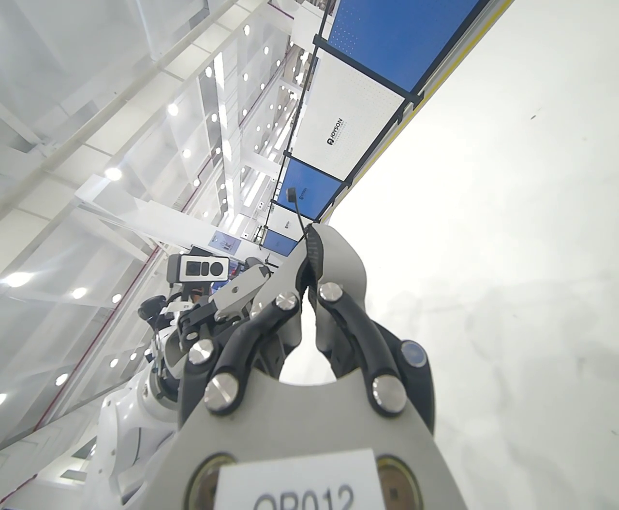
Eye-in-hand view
### how far away is the spot at [472, 333] from the camera in this shot
[feet]
0.5 ft.

### Which of these two is further from the camera: the spot at [315, 176], the spot at [555, 444]?
The spot at [315, 176].

### Depth comparison between the spot at [375, 26] and the spot at [195, 87]: which is farther?
The spot at [195, 87].

### Find the distance between the spot at [418, 17] and the camera. [feet]
5.3 ft.

### I want to know how far the spot at [465, 196] is from the camera. [feet]
0.7 ft.

